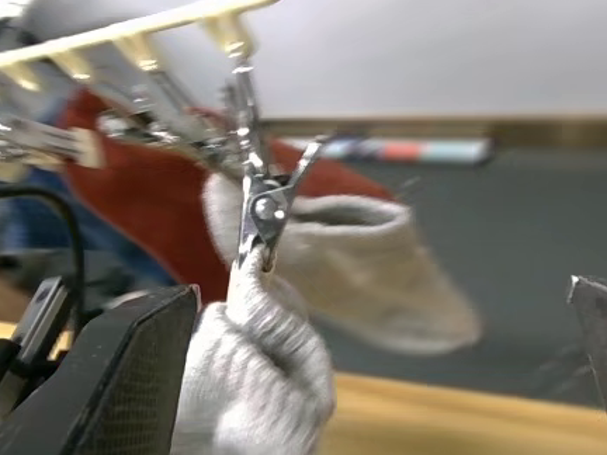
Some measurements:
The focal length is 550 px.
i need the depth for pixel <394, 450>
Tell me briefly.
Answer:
Around 362 millimetres.
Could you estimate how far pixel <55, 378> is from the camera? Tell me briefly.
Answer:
About 70 millimetres from the camera.
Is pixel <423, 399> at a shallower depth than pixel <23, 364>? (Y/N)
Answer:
N
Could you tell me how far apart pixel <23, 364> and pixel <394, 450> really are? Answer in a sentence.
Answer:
I'd say 245 millimetres.
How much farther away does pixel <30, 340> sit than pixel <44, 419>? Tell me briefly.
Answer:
159 millimetres farther.
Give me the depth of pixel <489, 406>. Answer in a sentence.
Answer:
I'd say 351 millimetres.
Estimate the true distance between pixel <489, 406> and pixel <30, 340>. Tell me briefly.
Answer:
Looks like 274 millimetres.
